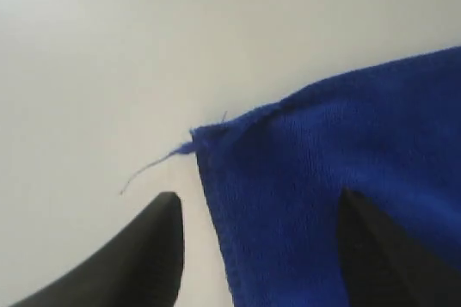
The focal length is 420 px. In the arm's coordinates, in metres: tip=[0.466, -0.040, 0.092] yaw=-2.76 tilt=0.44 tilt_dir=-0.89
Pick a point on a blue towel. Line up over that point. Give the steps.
Blue towel: at (426, 132)
Spot straight below the gripper: (280, 188)
Error right in the image ≈ 0.064 m
Error up in the image ≈ 0.026 m
Image right, in the arm's axes = (cos(yaw), sin(yaw)) = (cos(-2.76), sin(-2.76)) = (-0.928, -0.372)
Image up, in the arm's axes = (-sin(yaw), cos(yaw)) = (0.372, -0.928)
Move = error right × image right + error up × image up = 0.064 × (-0.928, -0.372) + 0.026 × (0.372, -0.928) = (-0.050, -0.048) m
Goal = tip + move = (0.466, -0.040) + (-0.050, -0.048) = (0.416, -0.088) m
Length of the move = √((-0.050)² + (-0.048)²) = 0.069 m
Lined up already (within 0.02 m)? 0.069 ≥ 0.02, so no
